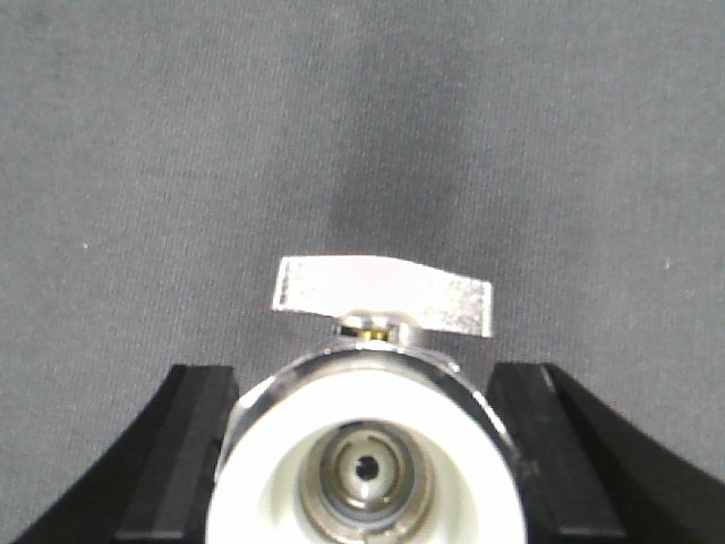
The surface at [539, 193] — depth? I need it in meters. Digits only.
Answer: 0.265
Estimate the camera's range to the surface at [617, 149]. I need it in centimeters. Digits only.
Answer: 26.8
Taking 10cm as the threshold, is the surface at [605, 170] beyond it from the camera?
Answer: yep
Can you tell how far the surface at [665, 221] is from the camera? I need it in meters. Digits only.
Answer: 0.263
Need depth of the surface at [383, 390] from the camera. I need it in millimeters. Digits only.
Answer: 93
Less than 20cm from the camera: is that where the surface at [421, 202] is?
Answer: nope
